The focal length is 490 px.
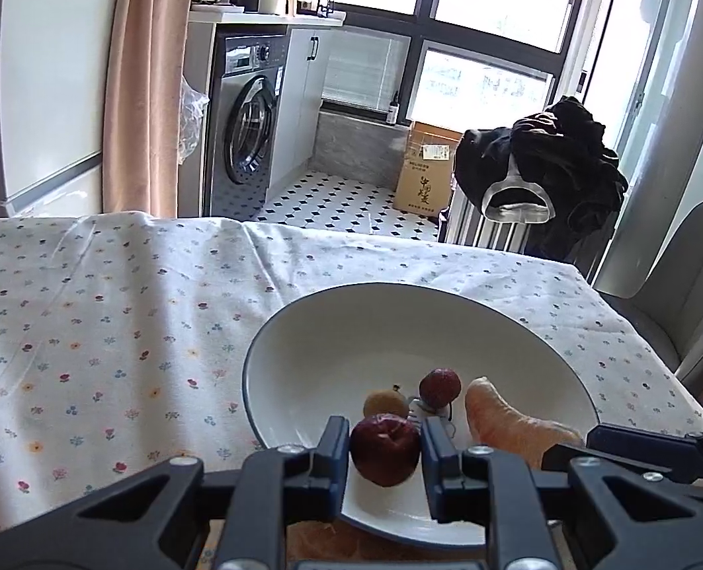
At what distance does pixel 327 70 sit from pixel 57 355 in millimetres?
2631

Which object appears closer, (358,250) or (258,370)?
(258,370)

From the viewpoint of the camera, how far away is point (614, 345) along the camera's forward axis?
401 millimetres

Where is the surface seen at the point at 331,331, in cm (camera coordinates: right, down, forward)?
(-1.3, 2.9, 31.4)

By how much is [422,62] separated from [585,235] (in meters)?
1.862

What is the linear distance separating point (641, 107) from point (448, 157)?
1.156 m

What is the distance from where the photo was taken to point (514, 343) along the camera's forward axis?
32.4 cm

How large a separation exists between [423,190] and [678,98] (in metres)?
1.531

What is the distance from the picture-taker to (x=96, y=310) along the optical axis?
32.5 cm

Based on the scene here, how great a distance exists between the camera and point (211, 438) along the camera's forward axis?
25.0 cm

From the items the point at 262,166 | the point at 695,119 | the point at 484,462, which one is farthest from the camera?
the point at 262,166

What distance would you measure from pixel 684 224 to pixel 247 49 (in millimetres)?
1496

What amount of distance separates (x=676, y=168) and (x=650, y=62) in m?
0.442

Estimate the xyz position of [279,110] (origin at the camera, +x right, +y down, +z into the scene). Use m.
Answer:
(-0.330, -0.782, 2.097)

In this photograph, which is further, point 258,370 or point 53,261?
point 53,261

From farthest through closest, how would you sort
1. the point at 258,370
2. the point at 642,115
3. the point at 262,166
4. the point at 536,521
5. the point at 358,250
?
the point at 262,166 → the point at 642,115 → the point at 358,250 → the point at 258,370 → the point at 536,521

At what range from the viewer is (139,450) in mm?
234

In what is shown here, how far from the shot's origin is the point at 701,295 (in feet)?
3.104

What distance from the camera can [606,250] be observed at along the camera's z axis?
1.248 metres

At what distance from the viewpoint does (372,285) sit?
0.340 m

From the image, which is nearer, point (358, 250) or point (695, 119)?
point (358, 250)

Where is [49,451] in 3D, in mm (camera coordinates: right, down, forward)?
(-165, 87, 219)

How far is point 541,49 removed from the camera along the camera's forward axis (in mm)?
2306
